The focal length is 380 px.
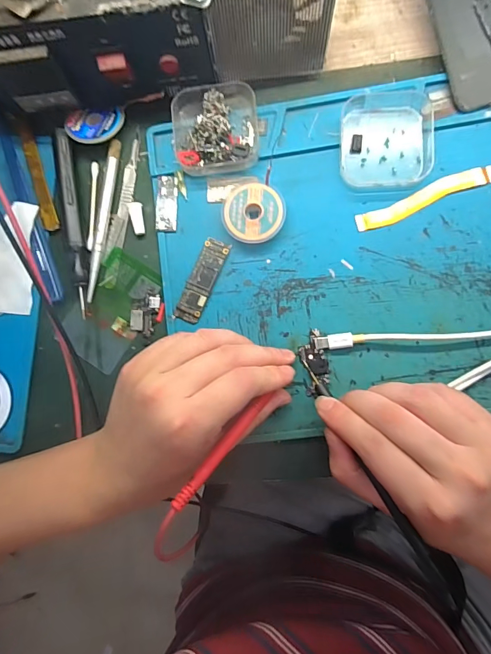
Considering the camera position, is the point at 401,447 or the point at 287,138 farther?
the point at 287,138

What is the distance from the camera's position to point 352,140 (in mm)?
281

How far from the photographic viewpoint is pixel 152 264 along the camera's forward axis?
29.6 centimetres

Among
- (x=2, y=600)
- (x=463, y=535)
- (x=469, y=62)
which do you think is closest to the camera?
(x=463, y=535)

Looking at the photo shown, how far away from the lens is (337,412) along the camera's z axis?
0.240 metres

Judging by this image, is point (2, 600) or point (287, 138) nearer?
point (287, 138)

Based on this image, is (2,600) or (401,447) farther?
(2,600)

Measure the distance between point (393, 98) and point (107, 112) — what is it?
0.217 m

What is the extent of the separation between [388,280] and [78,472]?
0.247 metres

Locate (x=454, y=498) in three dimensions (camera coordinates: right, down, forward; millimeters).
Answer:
(106, 87, 195)

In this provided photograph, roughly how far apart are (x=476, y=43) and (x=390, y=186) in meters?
0.115

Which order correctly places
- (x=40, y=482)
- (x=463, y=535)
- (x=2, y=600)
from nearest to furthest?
(x=463, y=535)
(x=40, y=482)
(x=2, y=600)

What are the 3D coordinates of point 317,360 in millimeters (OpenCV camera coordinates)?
(50, 24, 271)

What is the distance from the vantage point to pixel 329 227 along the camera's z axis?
28.4 centimetres

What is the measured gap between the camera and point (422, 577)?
0.433m

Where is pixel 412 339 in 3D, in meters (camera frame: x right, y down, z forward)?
(0.118, 0.009, 0.271)

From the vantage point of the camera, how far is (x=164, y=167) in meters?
0.297

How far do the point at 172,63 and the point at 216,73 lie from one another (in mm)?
34

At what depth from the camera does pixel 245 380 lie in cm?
22.1

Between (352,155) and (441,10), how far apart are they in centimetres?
11.6

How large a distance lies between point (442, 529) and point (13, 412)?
0.965 feet

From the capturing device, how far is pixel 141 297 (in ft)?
0.960

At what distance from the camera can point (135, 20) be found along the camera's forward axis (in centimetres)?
22.7
